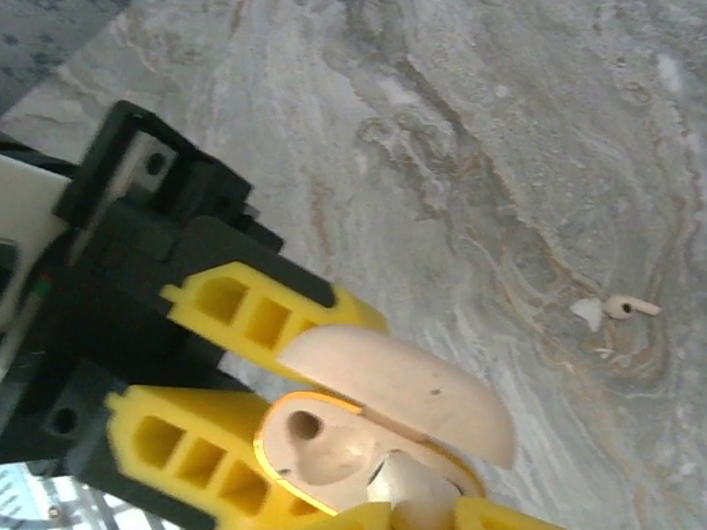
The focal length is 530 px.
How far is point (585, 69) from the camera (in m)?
0.376
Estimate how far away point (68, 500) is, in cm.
38.4
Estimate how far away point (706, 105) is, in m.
0.348
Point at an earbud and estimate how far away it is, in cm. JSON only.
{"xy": [619, 307], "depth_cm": 31.2}
